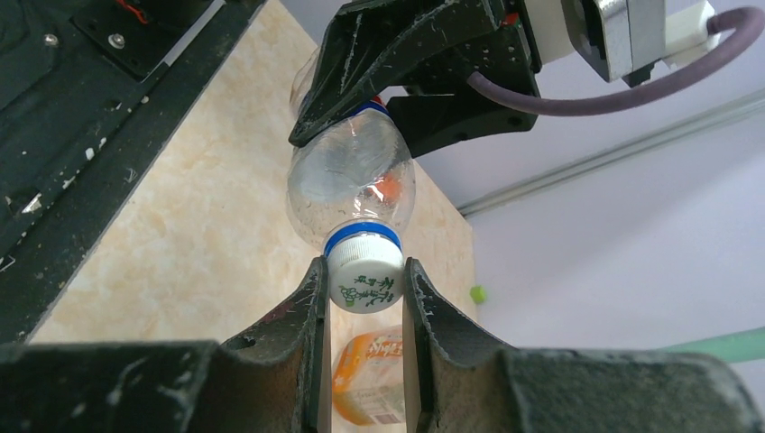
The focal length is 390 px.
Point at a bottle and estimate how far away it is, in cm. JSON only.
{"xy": [352, 170], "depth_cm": 17.7}
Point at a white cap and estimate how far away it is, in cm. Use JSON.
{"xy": [364, 261], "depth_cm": 13.2}
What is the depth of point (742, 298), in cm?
60.5
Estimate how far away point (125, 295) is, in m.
0.311
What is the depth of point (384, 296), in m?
0.139
